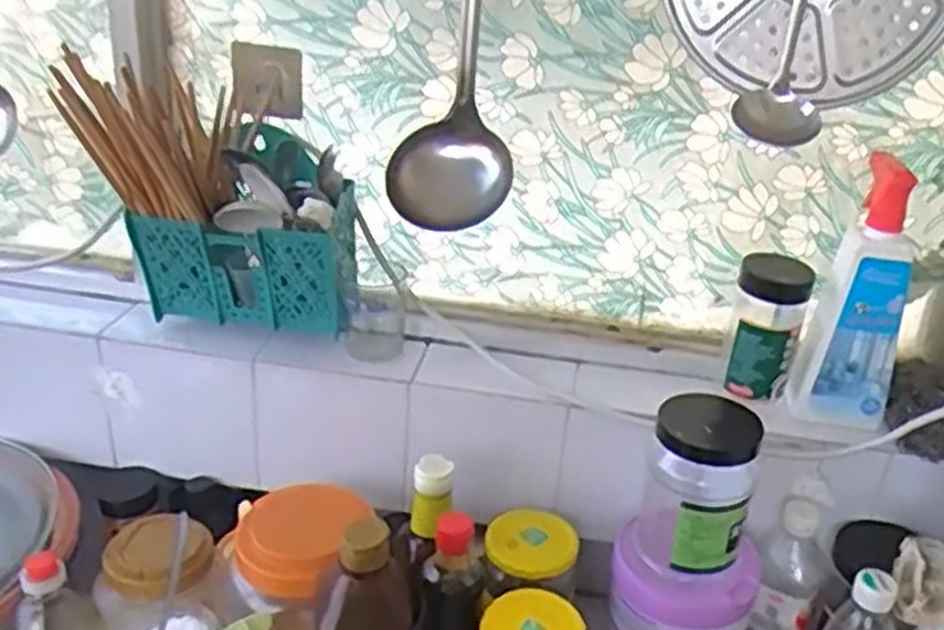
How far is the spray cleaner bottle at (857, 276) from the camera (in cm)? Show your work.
Edges: (889, 153), (829, 423)
Real size ~ 24.6 cm
Size in pixels = sqrt((889 - 829)**2 + (423 - 153)**2) = 277 px
Focal length ~ 880 px
Depth = focal length * real size / size in pixels = 880 * 24.6 / 277 = 78.2 cm
